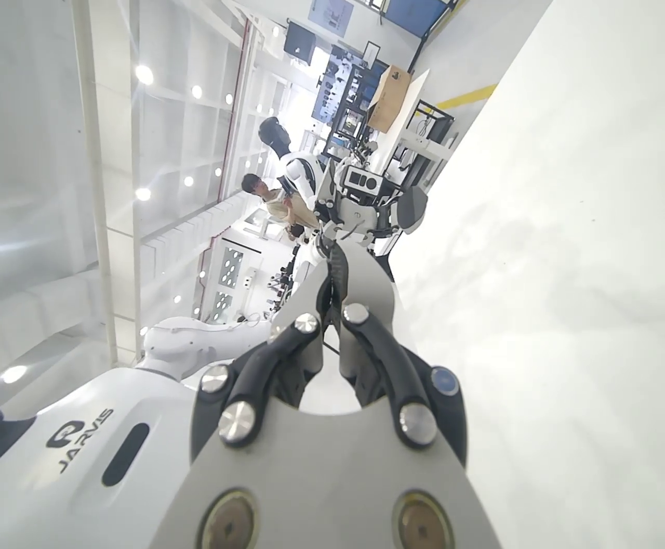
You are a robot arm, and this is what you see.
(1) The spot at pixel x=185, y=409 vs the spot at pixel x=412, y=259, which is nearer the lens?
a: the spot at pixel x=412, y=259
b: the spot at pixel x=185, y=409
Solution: b
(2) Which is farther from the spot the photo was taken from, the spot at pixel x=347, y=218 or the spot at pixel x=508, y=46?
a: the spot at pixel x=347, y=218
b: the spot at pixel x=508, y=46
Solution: b
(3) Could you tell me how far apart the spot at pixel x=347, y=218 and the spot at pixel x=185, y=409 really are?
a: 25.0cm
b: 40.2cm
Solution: b
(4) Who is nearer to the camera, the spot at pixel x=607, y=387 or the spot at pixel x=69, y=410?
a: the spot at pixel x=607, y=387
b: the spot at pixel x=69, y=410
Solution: a
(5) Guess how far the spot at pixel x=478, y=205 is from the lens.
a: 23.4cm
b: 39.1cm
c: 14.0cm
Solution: b
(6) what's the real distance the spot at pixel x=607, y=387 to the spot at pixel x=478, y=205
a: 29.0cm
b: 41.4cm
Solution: a
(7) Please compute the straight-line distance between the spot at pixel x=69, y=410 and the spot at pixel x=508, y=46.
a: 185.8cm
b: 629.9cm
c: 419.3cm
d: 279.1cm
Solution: d
